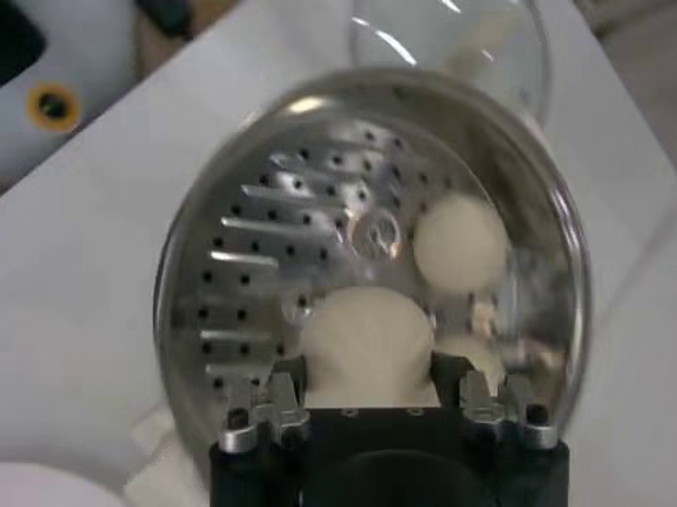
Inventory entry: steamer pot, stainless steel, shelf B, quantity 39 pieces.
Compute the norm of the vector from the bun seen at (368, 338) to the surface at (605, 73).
62.8 centimeters
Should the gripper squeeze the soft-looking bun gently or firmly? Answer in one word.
Gently
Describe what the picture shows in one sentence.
A black gripper reaches into a round metal steamer with holes in its base, where pale, rounded buns sit, on a white table.
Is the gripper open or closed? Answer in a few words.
Open, around a pale bun
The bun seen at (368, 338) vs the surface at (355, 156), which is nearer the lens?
The bun seen at (368, 338)
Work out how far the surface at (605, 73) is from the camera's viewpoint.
64.1 centimeters
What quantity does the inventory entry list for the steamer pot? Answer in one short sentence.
The entry lists 39 pieces.
